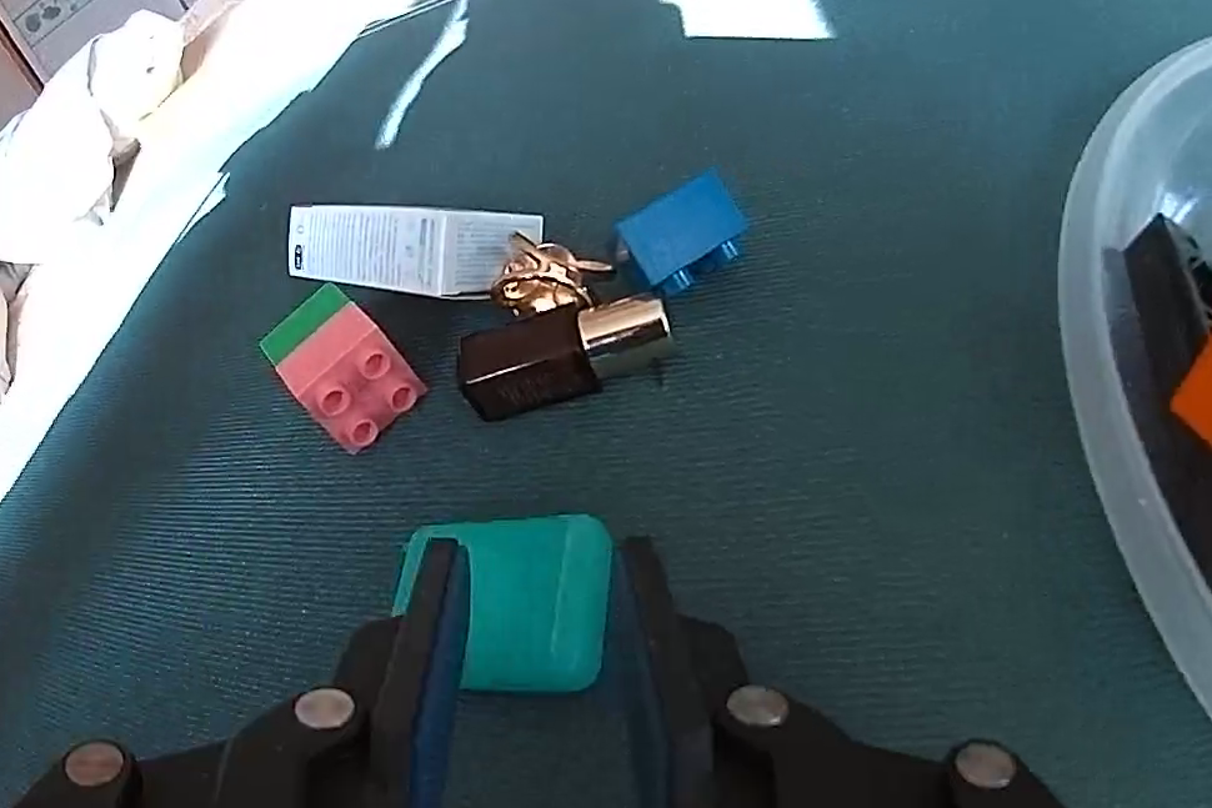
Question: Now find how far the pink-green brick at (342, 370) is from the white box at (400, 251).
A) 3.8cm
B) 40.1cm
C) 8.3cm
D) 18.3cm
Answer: A)

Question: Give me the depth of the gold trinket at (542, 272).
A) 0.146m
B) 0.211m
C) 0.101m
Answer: B)

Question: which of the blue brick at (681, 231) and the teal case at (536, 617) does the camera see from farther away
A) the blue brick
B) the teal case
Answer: A)

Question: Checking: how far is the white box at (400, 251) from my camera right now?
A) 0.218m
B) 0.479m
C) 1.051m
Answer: A)

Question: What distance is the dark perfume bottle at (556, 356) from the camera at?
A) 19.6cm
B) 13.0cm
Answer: A)

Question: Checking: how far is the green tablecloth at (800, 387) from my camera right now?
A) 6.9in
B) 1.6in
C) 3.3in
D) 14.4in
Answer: A)

